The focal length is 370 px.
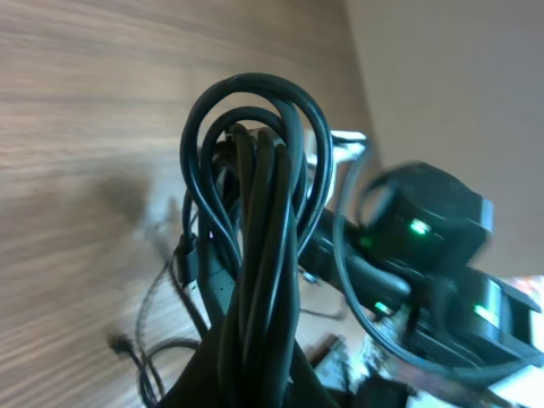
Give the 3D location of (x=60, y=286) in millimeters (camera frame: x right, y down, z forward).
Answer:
(-179, 70, 300)

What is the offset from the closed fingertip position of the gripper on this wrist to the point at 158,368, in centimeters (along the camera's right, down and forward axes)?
(-10.8, 13.1, 26.6)

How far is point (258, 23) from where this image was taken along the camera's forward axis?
589mm

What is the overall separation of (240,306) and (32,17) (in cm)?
36.6

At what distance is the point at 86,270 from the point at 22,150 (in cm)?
11.5

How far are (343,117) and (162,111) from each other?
46.5 centimetres

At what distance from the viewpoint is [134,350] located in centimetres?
34.4

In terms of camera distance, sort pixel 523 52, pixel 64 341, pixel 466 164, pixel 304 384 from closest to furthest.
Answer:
pixel 304 384, pixel 64 341, pixel 523 52, pixel 466 164

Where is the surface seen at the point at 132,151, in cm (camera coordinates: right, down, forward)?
(-14.5, -5.5, 37.3)

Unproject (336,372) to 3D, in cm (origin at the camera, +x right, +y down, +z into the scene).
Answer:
(10.0, 26.4, 58.0)

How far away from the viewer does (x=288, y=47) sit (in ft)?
2.125

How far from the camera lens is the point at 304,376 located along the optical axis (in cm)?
6.3

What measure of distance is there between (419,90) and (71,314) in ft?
2.630

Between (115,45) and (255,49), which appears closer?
(115,45)

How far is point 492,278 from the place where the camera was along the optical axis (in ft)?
0.992

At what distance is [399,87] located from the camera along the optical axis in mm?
855

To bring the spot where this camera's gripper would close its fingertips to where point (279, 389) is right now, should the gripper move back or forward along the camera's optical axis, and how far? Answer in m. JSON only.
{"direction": "back", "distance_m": 0.034}

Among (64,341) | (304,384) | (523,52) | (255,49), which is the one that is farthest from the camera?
(523,52)

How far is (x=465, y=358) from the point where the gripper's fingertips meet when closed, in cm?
23.9

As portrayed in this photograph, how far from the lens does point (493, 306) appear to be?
0.283 meters

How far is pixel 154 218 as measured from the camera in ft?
1.257

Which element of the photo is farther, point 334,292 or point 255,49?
point 334,292

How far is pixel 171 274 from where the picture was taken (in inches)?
15.34

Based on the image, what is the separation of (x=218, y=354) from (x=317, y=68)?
725 millimetres

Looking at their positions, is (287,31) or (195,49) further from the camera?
(287,31)

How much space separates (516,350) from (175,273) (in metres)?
0.306

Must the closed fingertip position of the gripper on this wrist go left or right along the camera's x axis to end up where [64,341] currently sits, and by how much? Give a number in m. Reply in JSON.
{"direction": "left", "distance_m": 0.168}
